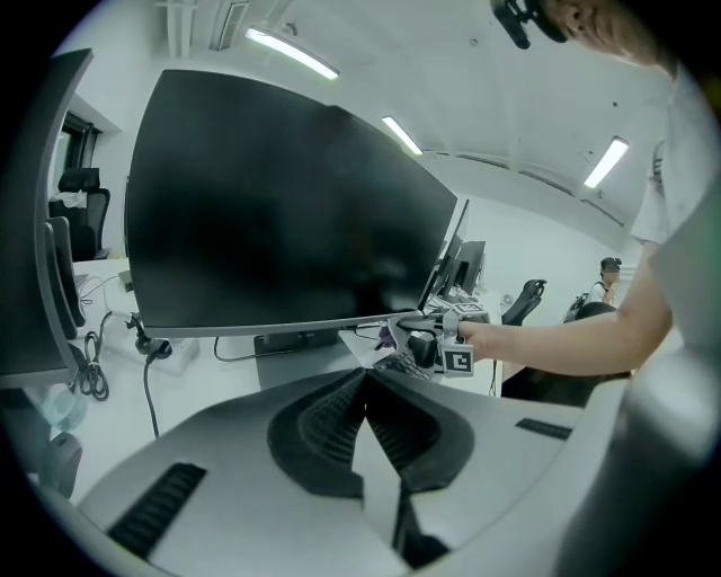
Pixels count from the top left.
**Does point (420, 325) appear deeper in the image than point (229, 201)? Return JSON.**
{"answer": true}

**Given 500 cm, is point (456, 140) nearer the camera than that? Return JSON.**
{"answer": true}

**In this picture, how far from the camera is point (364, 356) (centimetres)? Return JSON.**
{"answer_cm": 41.5}

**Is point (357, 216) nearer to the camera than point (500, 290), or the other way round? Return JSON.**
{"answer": "point (357, 216)"}

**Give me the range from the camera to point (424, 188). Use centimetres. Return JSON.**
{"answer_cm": 28.2}

